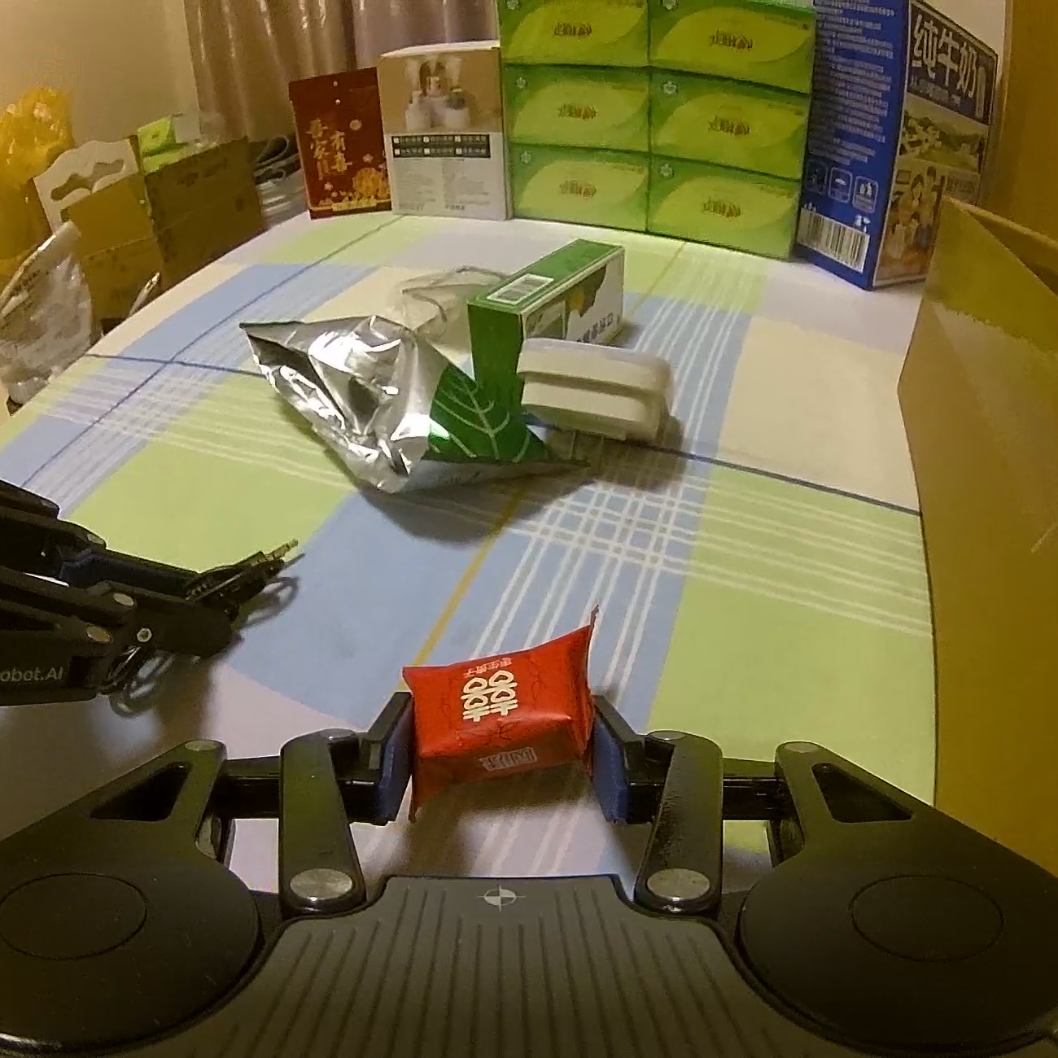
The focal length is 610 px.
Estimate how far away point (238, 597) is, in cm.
20.7
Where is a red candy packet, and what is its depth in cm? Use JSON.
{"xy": [501, 717], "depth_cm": 12.6}
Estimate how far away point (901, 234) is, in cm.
37.6
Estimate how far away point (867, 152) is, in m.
0.330
